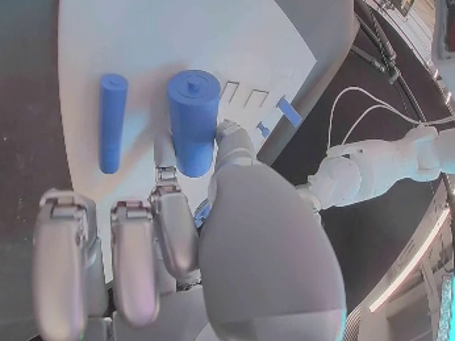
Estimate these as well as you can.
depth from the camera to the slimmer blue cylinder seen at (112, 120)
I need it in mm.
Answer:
82mm.
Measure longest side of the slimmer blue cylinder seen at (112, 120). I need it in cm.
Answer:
4.9cm.
